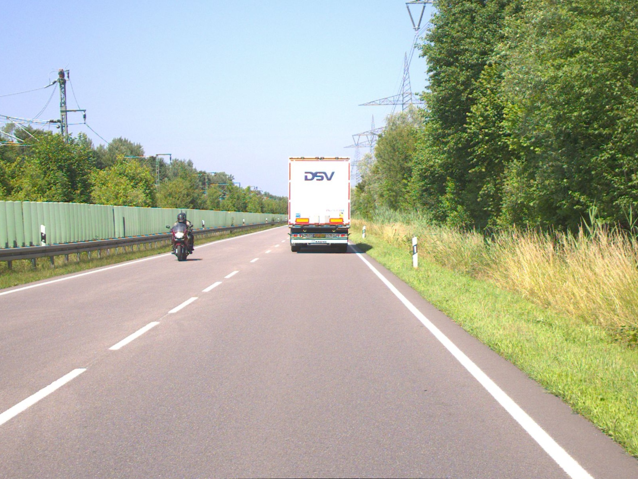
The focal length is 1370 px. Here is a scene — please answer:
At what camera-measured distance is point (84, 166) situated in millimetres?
58659

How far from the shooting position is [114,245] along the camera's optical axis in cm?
4543

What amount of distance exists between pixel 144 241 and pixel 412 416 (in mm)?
42557

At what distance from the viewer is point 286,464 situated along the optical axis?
8436 millimetres

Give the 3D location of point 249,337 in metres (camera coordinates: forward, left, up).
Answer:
(17.19, 0.88, -1.23)

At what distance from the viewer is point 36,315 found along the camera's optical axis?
20.9m

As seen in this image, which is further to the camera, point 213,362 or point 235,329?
point 235,329

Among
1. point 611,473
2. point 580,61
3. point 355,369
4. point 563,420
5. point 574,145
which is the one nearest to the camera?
point 611,473

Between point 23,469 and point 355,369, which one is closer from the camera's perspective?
point 23,469

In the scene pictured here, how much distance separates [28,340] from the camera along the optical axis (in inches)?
659

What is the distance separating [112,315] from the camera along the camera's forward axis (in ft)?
68.7

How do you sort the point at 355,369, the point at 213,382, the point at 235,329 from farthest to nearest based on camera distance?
the point at 235,329
the point at 355,369
the point at 213,382

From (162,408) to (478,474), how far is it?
11.1 ft

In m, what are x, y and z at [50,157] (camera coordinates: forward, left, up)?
(60.19, 11.84, 3.58)

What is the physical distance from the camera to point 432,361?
14.5 m

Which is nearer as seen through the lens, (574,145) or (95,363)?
(95,363)

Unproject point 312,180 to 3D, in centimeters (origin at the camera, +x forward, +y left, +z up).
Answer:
(5553, 27, 239)

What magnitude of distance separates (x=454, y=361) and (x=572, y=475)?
6323mm

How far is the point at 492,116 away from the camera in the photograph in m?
42.0

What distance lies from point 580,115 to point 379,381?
16621 millimetres

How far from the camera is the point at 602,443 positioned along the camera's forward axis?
9315 millimetres

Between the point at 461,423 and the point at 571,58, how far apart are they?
23.1 metres

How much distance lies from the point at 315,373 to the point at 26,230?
2361 centimetres
